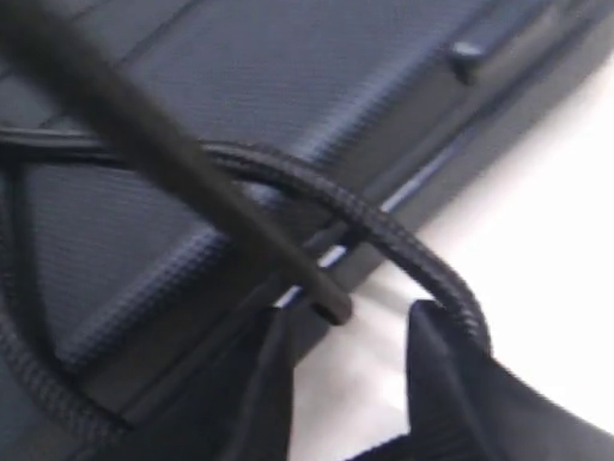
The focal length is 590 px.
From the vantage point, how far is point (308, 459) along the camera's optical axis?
16.8 centimetres

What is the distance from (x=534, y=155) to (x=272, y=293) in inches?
4.11

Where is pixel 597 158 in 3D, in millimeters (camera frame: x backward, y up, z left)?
(-177, 22, -88)

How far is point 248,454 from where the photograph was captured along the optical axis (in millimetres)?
73

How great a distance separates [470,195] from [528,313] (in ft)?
0.14

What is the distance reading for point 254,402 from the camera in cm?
8.1

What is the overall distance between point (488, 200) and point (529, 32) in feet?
0.21

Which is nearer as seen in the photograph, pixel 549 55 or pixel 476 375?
pixel 476 375

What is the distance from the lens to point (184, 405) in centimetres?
8.1

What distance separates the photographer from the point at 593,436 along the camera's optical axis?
6.8 centimetres

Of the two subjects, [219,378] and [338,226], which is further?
[338,226]

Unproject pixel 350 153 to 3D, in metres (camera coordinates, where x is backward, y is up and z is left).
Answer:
(-0.132, 0.017, -0.010)

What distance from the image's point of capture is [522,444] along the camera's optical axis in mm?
66

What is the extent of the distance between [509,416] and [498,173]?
0.12 m

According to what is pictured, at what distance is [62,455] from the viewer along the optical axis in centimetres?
12.4

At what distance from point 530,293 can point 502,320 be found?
0.44 inches

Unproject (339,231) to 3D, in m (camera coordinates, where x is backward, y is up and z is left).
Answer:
(-0.125, 0.000, -0.007)

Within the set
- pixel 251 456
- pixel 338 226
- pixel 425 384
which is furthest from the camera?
pixel 338 226

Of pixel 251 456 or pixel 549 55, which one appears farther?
pixel 549 55

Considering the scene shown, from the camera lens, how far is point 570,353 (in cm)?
15.7

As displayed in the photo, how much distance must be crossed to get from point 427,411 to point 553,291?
83 millimetres

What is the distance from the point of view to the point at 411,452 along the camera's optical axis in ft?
0.39

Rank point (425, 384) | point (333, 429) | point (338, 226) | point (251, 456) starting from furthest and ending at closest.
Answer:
point (333, 429) → point (338, 226) → point (425, 384) → point (251, 456)
